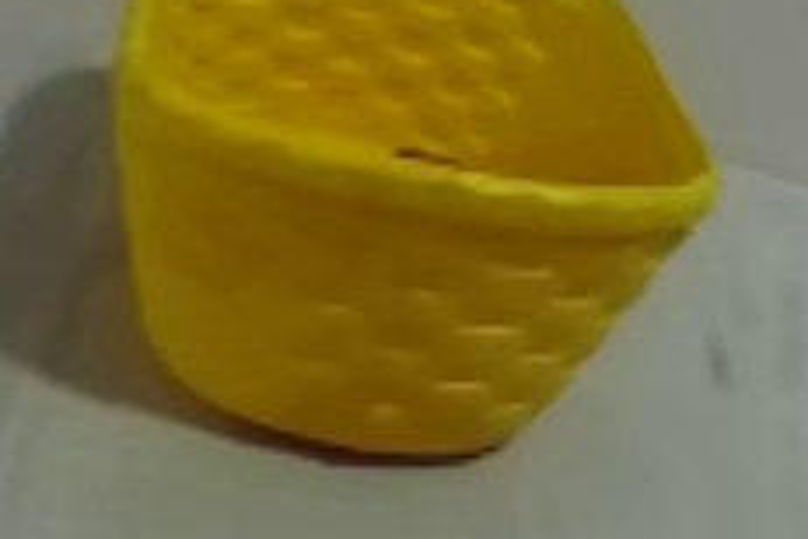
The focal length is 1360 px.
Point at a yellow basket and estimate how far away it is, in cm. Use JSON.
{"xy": [417, 169], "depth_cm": 36.0}
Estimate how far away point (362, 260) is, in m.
0.380
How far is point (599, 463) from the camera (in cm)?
47.2
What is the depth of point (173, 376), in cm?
45.4
